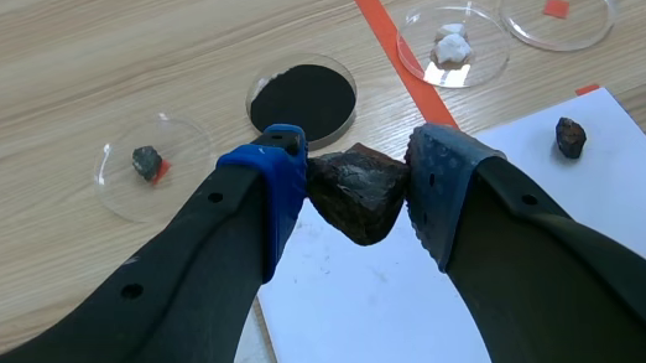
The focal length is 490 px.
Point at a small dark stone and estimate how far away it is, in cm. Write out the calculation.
Pixel: (572, 138)
Endpoints: (571, 119), (571, 157)
Size in the image = 157 - 119 = 38 px
Physical size ≈ 2.7 cm
Depth = focal length · physical size / size in the image = 490 · 2.7 / 38 = 34.8 cm
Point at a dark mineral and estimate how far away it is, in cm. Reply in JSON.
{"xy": [357, 185], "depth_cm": 13.3}
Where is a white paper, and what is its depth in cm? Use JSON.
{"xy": [381, 354], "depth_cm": 29.0}
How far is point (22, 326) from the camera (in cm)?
32.1
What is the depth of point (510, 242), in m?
0.10
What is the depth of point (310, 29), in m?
0.43
